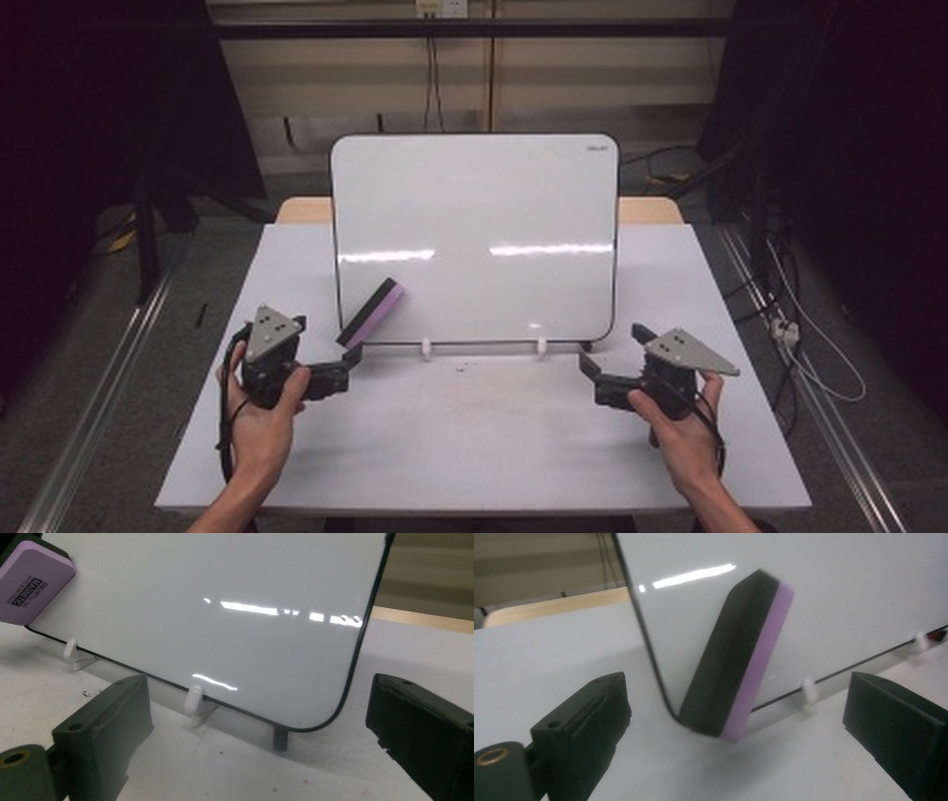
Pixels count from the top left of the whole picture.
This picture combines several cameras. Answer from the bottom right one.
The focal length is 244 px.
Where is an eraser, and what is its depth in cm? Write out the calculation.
Pixel: (737, 659)
Opposite edges: (705, 734), (769, 574)
Size in pixels = √((769 − 705)² + (734 − 574)²) = 172 px
Actual size ≈ 10.4 cm
Depth = focal length × actual size ÷ size in pixels = 244 × 10.4 ÷ 172 = 14.8 cm
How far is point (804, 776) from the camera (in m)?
0.191
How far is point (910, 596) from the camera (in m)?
0.271
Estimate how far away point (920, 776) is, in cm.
6.4
